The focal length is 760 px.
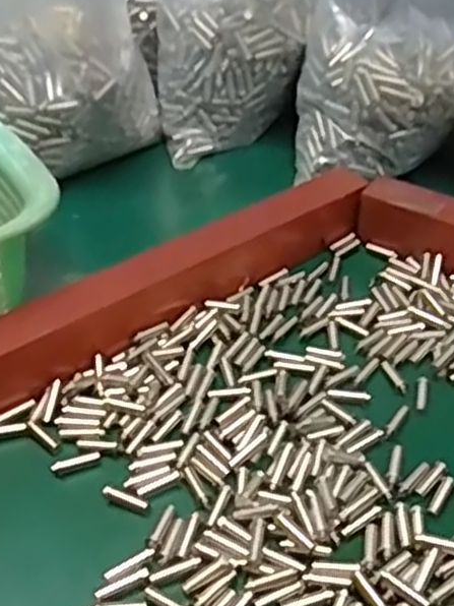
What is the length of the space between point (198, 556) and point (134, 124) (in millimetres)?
320

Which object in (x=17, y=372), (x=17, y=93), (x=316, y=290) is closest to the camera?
(x=17, y=372)

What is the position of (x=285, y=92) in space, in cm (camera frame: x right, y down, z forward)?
(4.3, -15.2, 54.9)

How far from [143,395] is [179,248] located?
0.269ft

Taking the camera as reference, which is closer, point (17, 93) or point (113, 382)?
point (113, 382)

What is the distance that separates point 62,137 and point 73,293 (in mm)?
156

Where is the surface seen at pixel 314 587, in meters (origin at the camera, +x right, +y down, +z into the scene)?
(0.034, 0.112, 0.298)

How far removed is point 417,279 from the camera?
1.426 feet

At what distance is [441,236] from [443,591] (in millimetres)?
213

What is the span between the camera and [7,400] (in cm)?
37.5

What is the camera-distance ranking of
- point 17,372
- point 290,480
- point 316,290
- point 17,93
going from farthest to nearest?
1. point 17,93
2. point 316,290
3. point 17,372
4. point 290,480

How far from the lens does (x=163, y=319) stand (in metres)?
0.41

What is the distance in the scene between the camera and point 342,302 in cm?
42.6

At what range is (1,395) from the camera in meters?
0.37

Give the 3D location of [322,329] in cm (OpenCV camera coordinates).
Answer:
(5.2, 1.5, 41.3)

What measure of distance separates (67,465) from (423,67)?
0.32 m

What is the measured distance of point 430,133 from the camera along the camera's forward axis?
48.6 cm

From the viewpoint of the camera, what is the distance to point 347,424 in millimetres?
360

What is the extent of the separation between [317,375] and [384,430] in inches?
1.81

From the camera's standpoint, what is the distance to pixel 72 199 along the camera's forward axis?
51.9 centimetres

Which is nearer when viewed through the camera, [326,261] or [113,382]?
[113,382]

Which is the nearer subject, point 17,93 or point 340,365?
point 340,365

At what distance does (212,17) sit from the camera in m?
0.52
